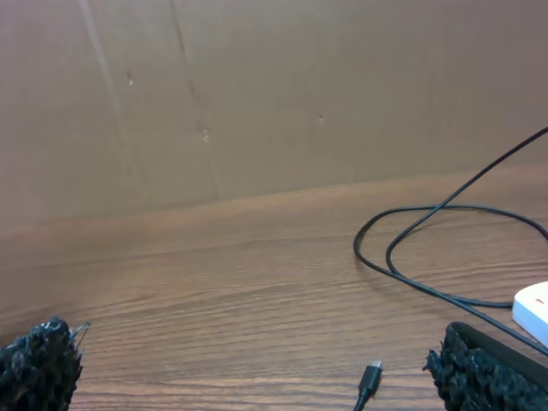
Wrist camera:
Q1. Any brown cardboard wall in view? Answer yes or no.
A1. Yes.

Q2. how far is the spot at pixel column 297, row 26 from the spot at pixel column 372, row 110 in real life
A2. My estimate is 169 mm.

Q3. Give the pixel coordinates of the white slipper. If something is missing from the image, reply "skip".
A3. skip

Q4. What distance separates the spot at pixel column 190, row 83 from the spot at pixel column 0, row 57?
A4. 318 mm or so.

